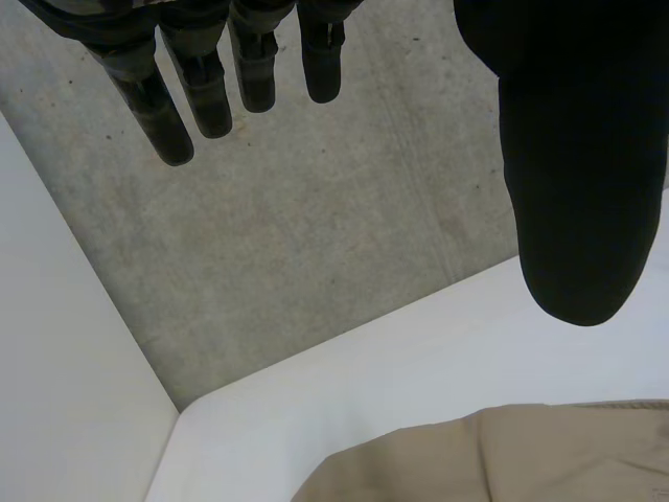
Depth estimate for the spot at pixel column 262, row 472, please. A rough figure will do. 52 cm
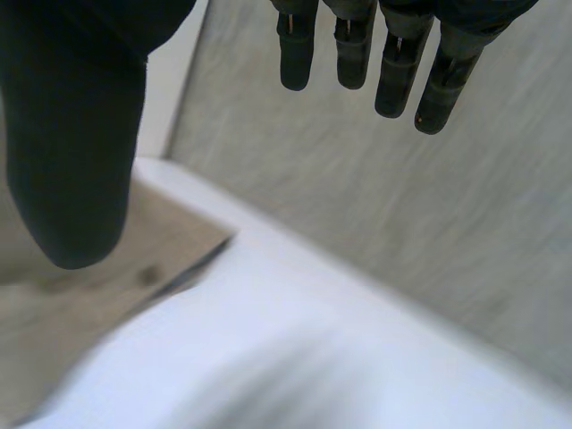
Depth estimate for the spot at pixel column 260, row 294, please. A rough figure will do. 49 cm
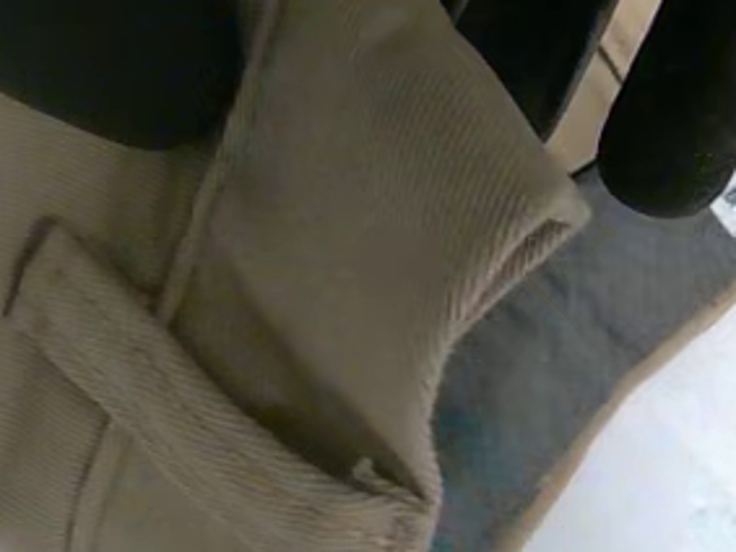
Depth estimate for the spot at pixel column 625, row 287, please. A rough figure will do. 22 cm
